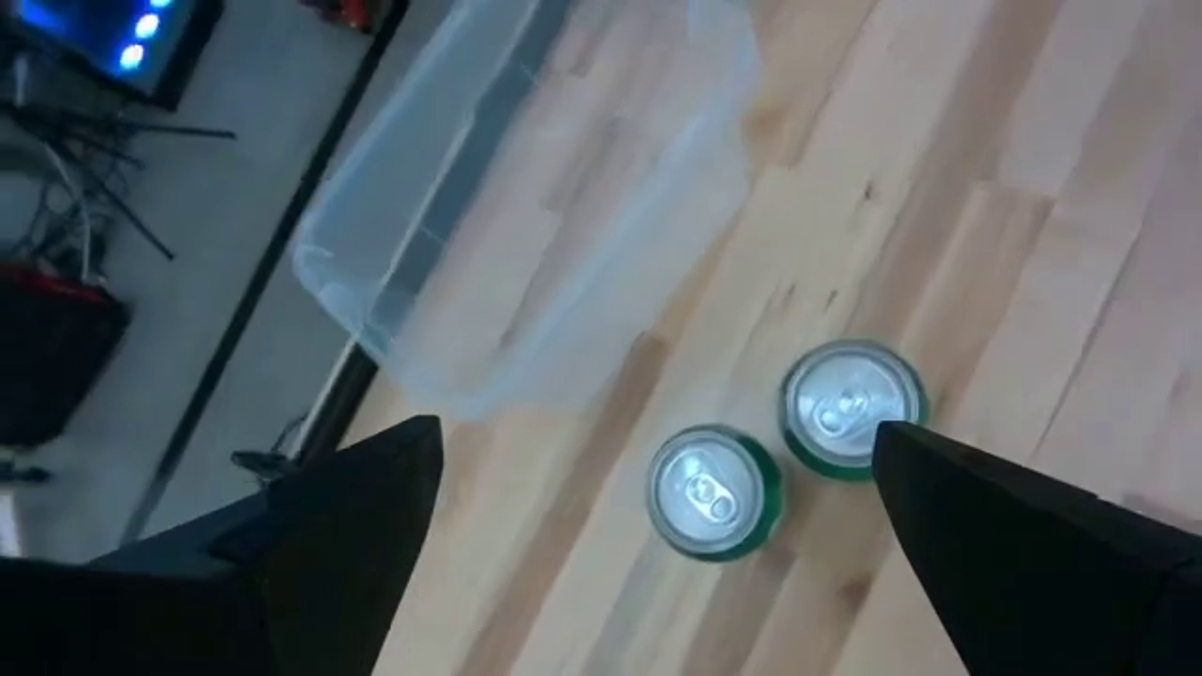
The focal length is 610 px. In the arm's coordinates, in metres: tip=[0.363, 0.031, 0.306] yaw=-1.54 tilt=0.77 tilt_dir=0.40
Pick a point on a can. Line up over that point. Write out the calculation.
Can: pixel (716, 481)
Where the gripper would land: (765, 521)
Gap right in the image: about -0.019 m
Gap up in the image: about 0.018 m
Image right, in the arm's axes = (cos(yaw), sin(yaw)) = (cos(-1.54), sin(-1.54)) = (0.031, -1.000)
Image up, in the arm's axes = (-sin(yaw), cos(yaw)) = (1.000, 0.031)
Move = gap right * image right + gap up * image up = -0.019 * (0.031, -1.000) + 0.018 * (1.000, 0.031) = (0.017, 0.020) m
Target = tip + move = (0.363, 0.031) + (0.017, 0.020) = (0.380, 0.051) m
Distance to move = sqrt(0.017^2 + 0.020^2) = 0.026 m
Lined up before moving (within 0.02 m)? 0.026 >= 0.02, so no
